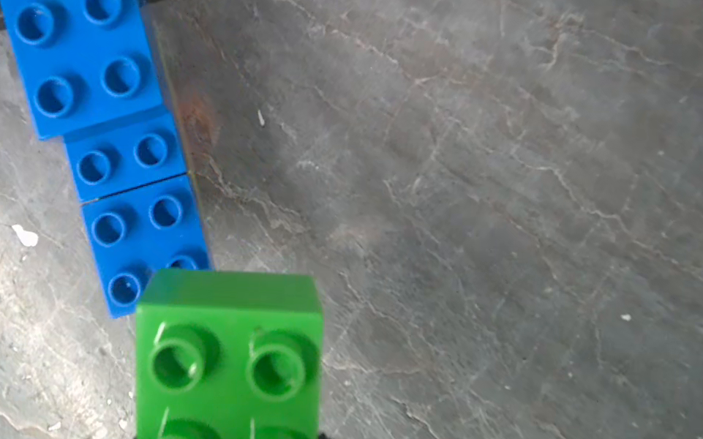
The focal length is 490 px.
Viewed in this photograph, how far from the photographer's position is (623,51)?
8.42 inches

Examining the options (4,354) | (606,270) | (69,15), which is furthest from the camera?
(606,270)

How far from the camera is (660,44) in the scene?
21.6cm

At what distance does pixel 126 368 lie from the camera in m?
0.18

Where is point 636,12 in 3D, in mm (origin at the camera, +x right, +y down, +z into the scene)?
(103, -74, 215)

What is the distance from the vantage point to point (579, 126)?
8.31 inches

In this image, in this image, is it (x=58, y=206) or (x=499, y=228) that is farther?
(x=499, y=228)

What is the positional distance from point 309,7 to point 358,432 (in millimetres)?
154

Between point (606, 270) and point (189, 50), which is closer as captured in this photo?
point (189, 50)

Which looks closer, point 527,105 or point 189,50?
point 189,50

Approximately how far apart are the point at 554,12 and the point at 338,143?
94mm

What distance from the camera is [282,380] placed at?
0.08m

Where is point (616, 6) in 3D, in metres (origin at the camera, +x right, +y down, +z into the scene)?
(0.095, -0.076, 0.213)

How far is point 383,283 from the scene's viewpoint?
0.20 m

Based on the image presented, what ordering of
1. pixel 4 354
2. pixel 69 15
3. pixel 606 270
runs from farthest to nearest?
pixel 606 270 > pixel 4 354 > pixel 69 15

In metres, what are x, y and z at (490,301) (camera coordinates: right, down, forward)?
(0.048, 0.028, 0.206)

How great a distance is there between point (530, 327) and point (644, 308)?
0.134 ft

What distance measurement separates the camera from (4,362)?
0.17 m

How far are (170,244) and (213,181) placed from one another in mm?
73

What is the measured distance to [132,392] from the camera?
0.18 m

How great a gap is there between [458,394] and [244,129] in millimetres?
122

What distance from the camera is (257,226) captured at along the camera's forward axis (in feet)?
0.62

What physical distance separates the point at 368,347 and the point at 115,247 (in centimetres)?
11.3
